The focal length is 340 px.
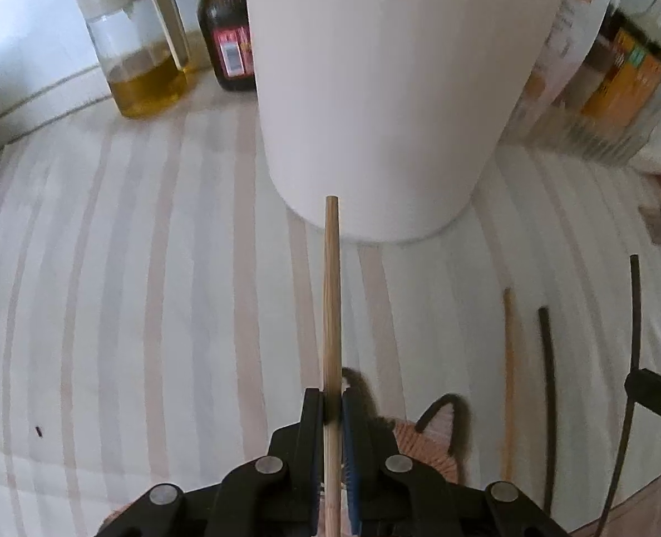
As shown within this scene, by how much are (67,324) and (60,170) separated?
17.4cm

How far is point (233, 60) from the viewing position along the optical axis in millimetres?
248

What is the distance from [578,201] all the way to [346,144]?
25.3 cm

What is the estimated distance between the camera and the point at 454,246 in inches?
9.06

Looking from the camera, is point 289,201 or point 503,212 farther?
point 503,212

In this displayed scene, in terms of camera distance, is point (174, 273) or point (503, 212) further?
point (503, 212)

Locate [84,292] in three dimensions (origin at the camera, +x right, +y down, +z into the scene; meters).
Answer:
(-0.184, 0.013, 0.206)

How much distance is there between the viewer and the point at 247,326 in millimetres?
203

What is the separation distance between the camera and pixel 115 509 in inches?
5.77

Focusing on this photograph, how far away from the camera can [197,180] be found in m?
0.246

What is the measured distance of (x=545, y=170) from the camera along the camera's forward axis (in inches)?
10.58

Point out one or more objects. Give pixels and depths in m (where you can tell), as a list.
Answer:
- tall white utensil holder (399, 70): 0.111 m
- light wooden chopstick (331, 287)
- oil jug (138, 42)
- dark sauce bottle (227, 25): 0.215 m

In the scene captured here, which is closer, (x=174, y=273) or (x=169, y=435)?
(x=169, y=435)

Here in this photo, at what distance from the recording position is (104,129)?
274mm

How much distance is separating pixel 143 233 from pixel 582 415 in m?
0.356

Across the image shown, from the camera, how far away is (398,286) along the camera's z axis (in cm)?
21.7

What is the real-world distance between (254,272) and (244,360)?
5.7 centimetres

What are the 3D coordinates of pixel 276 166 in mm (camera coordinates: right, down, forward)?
(-33, -64, 205)
